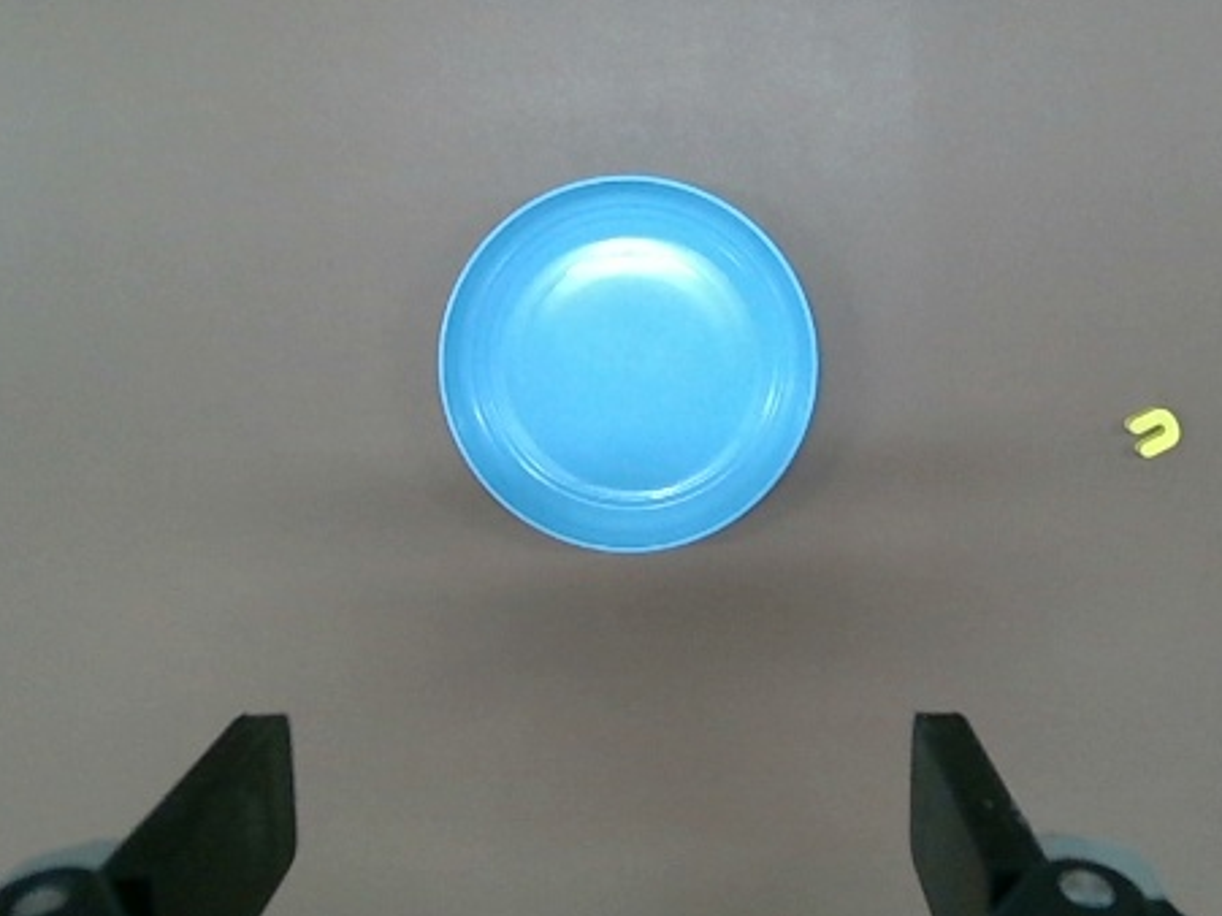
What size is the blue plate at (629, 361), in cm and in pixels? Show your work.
Real span ≈ 19.7 cm
Edge pixels: (440, 364), (816, 364)
Span in pixels = 816 − 440 = 376 px
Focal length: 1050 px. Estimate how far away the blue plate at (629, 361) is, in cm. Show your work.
Depth = focal length × real span ÷ span in pixels = 1050 × 19.7 ÷ 376 = 55.0 cm
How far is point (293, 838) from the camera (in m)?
0.153
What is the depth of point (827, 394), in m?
0.572
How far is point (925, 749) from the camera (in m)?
0.143
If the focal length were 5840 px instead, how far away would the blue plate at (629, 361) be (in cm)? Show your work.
Depth = focal length × real span ÷ span in pixels = 5840 × 19.7 ÷ 376 = 306.0 cm
